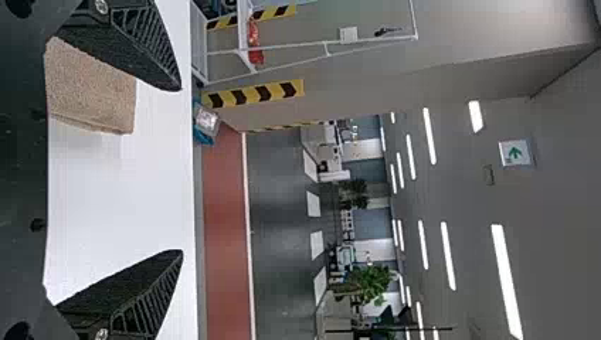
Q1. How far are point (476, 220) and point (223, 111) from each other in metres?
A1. 3.80

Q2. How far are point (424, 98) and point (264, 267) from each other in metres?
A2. 2.60

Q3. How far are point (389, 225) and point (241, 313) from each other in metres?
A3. 8.71

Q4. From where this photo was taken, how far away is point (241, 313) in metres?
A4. 2.95

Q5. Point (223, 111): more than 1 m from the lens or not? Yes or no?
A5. yes

